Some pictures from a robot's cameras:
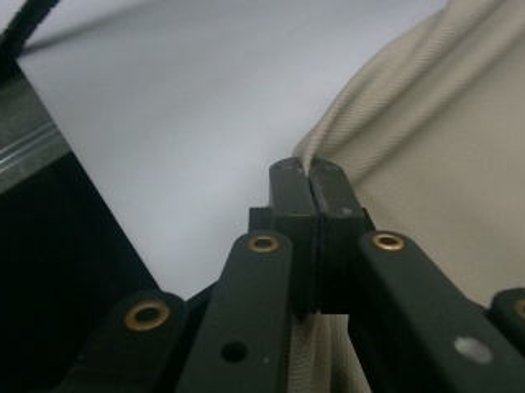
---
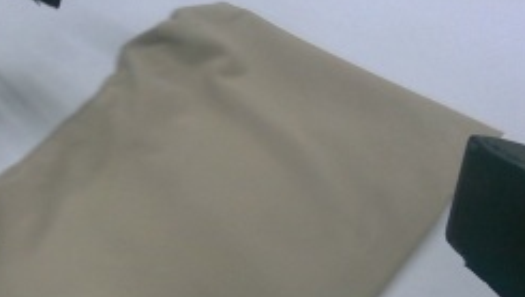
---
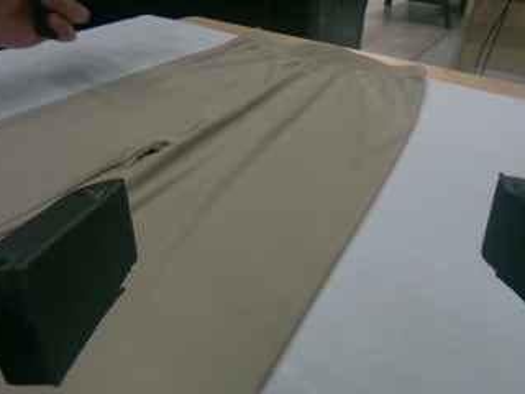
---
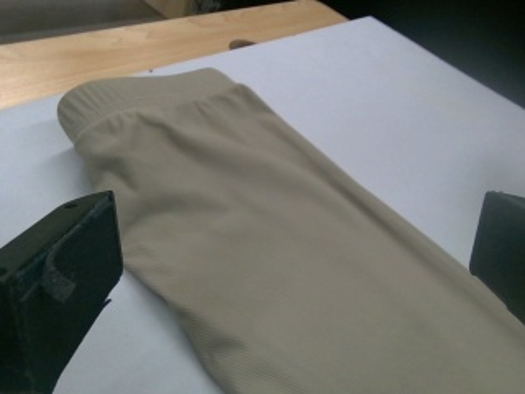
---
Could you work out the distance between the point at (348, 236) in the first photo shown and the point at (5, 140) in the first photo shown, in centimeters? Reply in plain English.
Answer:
From the point at (348, 236) in the first photo shown to the point at (5, 140) in the first photo shown it is 123.2 cm.
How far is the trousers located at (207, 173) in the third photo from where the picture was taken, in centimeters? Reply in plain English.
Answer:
The range from the camera to the trousers located at (207, 173) in the third photo is 28.5 cm.
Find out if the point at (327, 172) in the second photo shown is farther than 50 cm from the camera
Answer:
No
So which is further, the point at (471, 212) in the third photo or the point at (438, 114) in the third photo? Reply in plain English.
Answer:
When the point at (471, 212) in the third photo and the point at (438, 114) in the third photo are compared by camera distance, the farther is the point at (438, 114) in the third photo.
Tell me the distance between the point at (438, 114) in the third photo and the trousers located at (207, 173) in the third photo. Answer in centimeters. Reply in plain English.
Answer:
The segment joining the point at (438, 114) in the third photo and the trousers located at (207, 173) in the third photo has a length of 23.6 cm.
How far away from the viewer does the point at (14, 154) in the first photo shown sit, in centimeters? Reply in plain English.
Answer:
Relative to the camera, the point at (14, 154) in the first photo shown sits at a depth of 100.7 cm.
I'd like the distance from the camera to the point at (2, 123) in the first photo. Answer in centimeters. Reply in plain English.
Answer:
The camera is separated from the point at (2, 123) in the first photo by 108.0 cm.
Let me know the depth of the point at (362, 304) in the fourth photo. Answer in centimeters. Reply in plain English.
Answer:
The image puts the point at (362, 304) in the fourth photo at a depth of 19.8 cm.
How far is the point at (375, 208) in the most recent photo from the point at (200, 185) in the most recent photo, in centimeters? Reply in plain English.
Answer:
The real-world distance between the point at (375, 208) in the most recent photo and the point at (200, 185) in the most recent photo is approximately 12.3 cm.
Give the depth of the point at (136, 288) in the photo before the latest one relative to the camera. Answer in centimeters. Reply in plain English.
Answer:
The point at (136, 288) in the photo before the latest one lies at roughly 20.6 cm from the camera.
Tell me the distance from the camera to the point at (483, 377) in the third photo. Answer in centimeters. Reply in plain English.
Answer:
The camera's distance to the point at (483, 377) in the third photo comes out to 15.2 cm.
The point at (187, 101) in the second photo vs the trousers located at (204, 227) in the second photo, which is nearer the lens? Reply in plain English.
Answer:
Weighing the point at (187, 101) in the second photo against the trousers located at (204, 227) in the second photo for camera distance, the nearer is the trousers located at (204, 227) in the second photo.
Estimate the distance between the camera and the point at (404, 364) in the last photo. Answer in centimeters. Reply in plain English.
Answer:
The point at (404, 364) in the last photo appears at a camera distance of 18.2 cm.
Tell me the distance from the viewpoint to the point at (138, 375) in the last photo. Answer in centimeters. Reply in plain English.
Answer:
In camera coordinates, the point at (138, 375) in the last photo has a depth of 14.6 cm.
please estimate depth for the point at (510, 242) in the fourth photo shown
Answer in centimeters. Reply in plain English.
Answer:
The point at (510, 242) in the fourth photo shown is at a depth of 7.9 cm.
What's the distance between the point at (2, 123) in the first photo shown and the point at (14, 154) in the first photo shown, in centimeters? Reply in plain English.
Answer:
The point at (2, 123) in the first photo shown and the point at (14, 154) in the first photo shown are 14.9 cm apart.
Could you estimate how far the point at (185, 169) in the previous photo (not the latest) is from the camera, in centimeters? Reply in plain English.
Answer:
From the look of it, the point at (185, 169) in the previous photo (not the latest) is 28.8 cm from the camera.
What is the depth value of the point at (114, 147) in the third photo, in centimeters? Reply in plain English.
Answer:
The point at (114, 147) in the third photo sits 31.8 cm from the camera.
